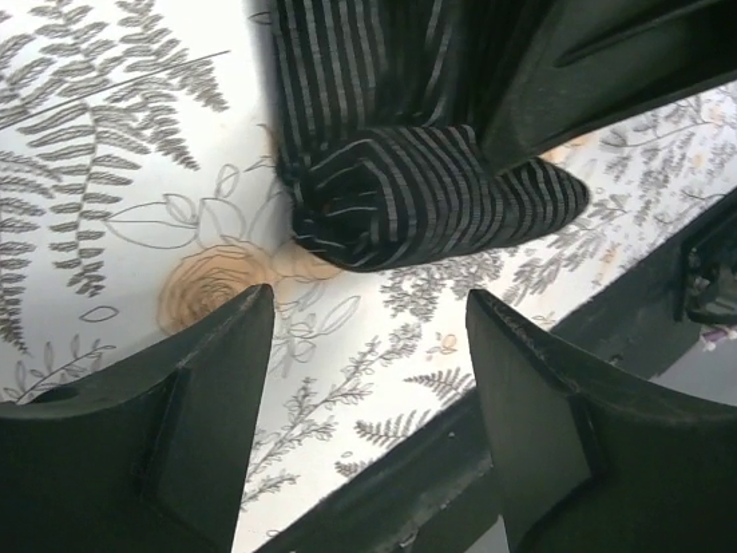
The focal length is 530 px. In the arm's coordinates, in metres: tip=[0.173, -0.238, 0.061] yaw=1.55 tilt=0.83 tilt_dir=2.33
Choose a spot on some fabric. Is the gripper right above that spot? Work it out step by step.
Fabric: at (376, 43)
Spot straight below the gripper: (294, 256)
Gap right in the picture: about 0.019 m
Gap up in the picture: about 0.069 m
Picture right, in the arm's axes = (cos(yaw), sin(yaw)) = (cos(1.55), sin(1.55)) = (0.021, 1.000)
Picture up, in the arm's axes = (-sin(yaw), cos(yaw)) = (-1.000, 0.021)
Move = gap right * picture right + gap up * picture up = 0.019 * (0.021, 1.000) + 0.069 * (-1.000, 0.021) = (-0.069, 0.020) m
Target = tip + move = (0.173, -0.238) + (-0.069, 0.020) = (0.104, -0.218) m
Length of the move = sqrt((-0.069)^2 + 0.020^2) = 0.072 m
Lined up (within 0.02 m)? 0.072 >= 0.02, so no
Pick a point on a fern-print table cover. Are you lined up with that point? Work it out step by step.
Fern-print table cover: at (121, 204)
Spot straight below the gripper: (294, 256)
Gap right in the picture: about -0.053 m
Gap up in the picture: about 0.027 m
Picture right, in the arm's axes = (cos(yaw), sin(yaw)) = (cos(1.55), sin(1.55)) = (0.021, 1.000)
Picture up, in the arm's axes = (-sin(yaw), cos(yaw)) = (-1.000, 0.021)
Move = gap right * picture right + gap up * picture up = -0.053 * (0.021, 1.000) + 0.027 * (-1.000, 0.021) = (-0.028, -0.052) m
Target = tip + move = (0.173, -0.238) + (-0.028, -0.052) = (0.145, -0.290) m
Length of the move = sqrt((-0.028)^2 + (-0.052)^2) = 0.059 m
Lined up (within 0.02 m)? 0.059 >= 0.02, so no
